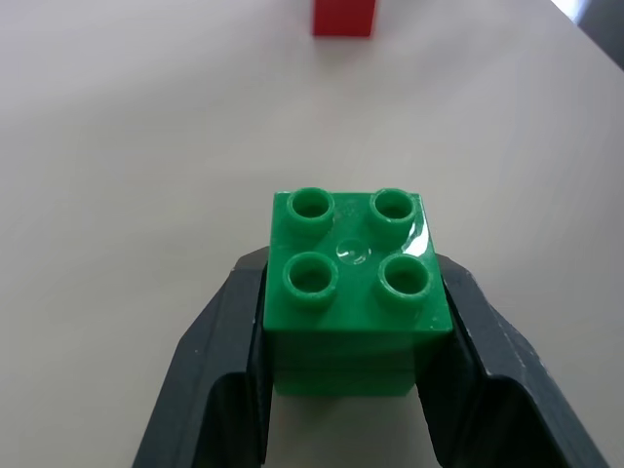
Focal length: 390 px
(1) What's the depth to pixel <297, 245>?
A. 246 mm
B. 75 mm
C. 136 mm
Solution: B.
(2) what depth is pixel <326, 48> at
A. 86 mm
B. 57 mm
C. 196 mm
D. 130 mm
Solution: C.
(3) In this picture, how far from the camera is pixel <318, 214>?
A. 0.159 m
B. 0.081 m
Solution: B.
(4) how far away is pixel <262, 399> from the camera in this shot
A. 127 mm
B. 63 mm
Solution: B.
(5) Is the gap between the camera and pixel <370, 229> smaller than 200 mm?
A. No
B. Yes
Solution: B.
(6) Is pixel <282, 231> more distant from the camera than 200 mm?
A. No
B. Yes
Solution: A.
